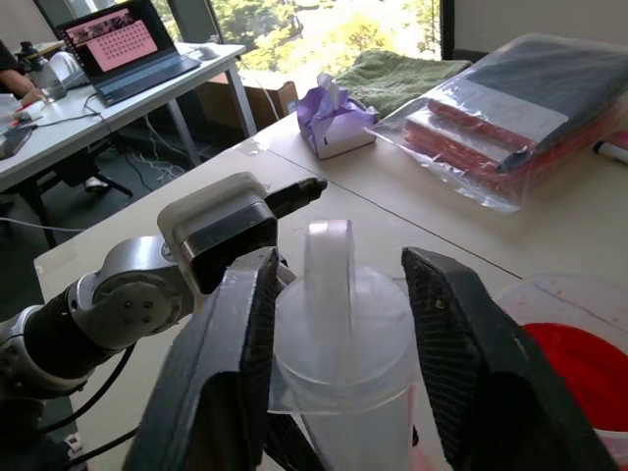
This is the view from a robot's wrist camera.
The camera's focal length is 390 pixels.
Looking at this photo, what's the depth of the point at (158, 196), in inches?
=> 24.8 in.
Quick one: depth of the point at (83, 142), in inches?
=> 40.1 in.
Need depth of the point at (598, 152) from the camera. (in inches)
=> 17.5 in.
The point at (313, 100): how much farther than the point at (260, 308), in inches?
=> 20.8 in.
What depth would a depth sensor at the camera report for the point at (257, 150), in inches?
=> 25.7 in.
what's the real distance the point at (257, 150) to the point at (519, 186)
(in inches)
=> 15.9 in.
